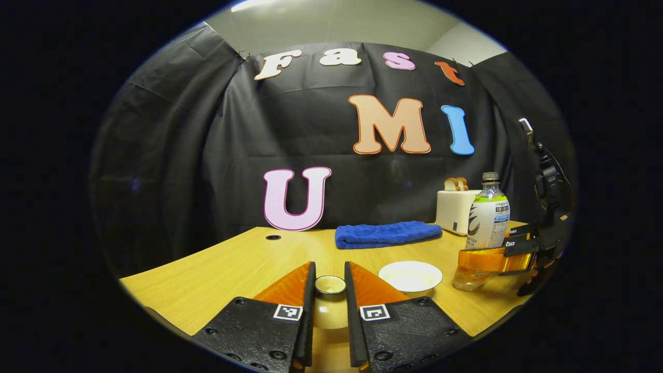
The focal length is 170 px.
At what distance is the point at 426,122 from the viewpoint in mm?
644

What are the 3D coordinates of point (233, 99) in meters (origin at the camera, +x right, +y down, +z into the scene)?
(-0.523, -0.561, 0.659)

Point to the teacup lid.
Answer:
[330, 285]

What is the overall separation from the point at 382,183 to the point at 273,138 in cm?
53.4

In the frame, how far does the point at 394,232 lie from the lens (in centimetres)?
48.3

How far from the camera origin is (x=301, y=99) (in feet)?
2.28

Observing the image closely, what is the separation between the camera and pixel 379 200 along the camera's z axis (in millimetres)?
671

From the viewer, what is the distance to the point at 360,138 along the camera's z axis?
0.67 meters

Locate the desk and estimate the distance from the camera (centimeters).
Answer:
(217,274), 22.8 centimeters

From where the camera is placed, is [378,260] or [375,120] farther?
[375,120]

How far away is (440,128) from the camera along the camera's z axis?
632 mm

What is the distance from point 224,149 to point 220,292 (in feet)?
2.29

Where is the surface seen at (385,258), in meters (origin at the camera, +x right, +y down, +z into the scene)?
(0.134, 0.185, 0.352)

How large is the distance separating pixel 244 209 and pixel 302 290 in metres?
0.68

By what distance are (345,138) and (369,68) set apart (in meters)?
0.56

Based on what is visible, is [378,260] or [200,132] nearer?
[378,260]

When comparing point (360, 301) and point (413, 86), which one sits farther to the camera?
point (413, 86)

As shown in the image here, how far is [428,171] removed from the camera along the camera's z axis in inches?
25.75

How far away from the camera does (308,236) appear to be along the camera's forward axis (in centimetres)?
56.9
